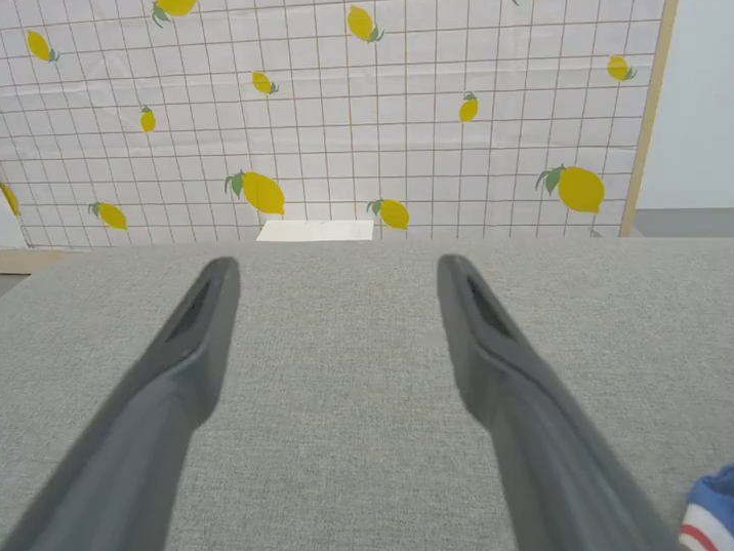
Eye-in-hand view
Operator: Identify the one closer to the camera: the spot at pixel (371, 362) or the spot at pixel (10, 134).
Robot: Of the spot at pixel (371, 362) and the spot at pixel (10, 134), the one in front from the camera's view is the spot at pixel (371, 362).
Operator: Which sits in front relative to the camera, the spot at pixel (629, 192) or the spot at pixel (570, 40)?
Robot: Of the two, the spot at pixel (629, 192) and the spot at pixel (570, 40), the one nearest the camera is the spot at pixel (570, 40).
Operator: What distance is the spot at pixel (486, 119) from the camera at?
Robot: In camera coordinates, the spot at pixel (486, 119) has a depth of 0.912 meters.
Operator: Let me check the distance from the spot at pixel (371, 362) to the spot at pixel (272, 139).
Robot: The direct distance between the spot at pixel (371, 362) and the spot at pixel (272, 139) works out to 0.730 meters.
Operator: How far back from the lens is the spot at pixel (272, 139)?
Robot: The camera's distance to the spot at pixel (272, 139) comes out to 0.950 meters.
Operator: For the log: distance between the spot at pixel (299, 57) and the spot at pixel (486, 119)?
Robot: Taking depth into account, the spot at pixel (299, 57) and the spot at pixel (486, 119) are 0.352 meters apart.
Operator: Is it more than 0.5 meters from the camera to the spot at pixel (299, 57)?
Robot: Yes
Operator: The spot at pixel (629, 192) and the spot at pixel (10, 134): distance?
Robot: The actual distance between the spot at pixel (629, 192) and the spot at pixel (10, 134) is close to 1.243 meters.
